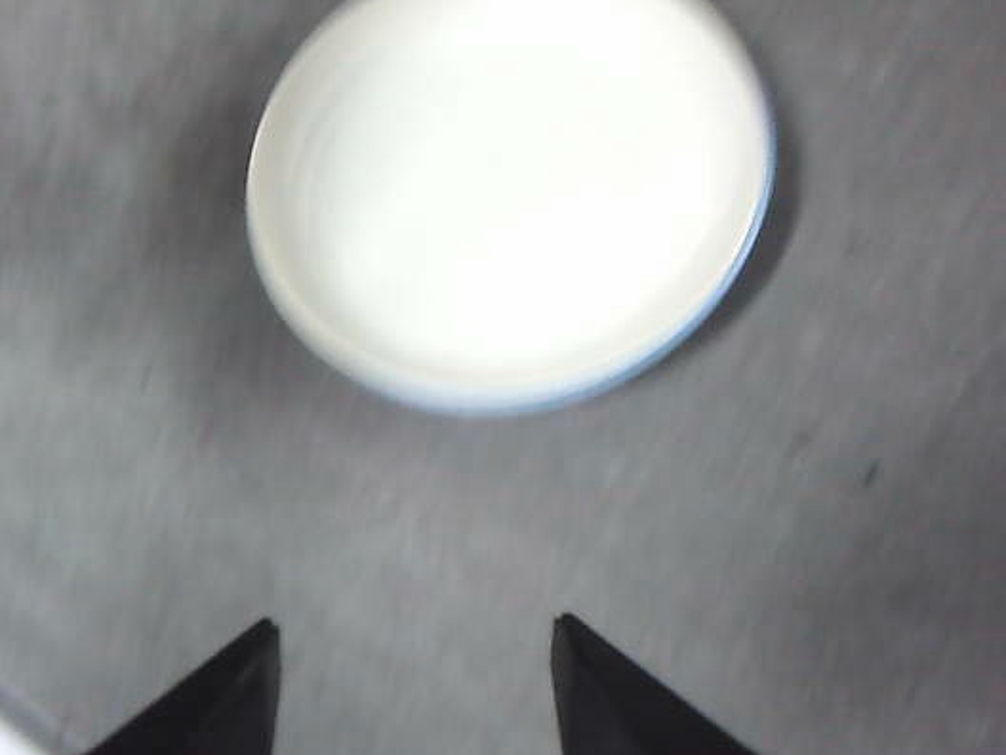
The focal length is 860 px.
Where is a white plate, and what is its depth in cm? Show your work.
Location: (507, 180)
Edge pixels: (248, 197), (766, 197)
Apparent span = 766 − 248 = 518 px
True span ≈ 21.0 cm
Depth = focal length × true span / apparent span = 860 × 21.0 / 518 = 34.9 cm
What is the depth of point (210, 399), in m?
0.38
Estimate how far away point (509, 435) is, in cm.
33.9
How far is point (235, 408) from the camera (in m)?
0.38
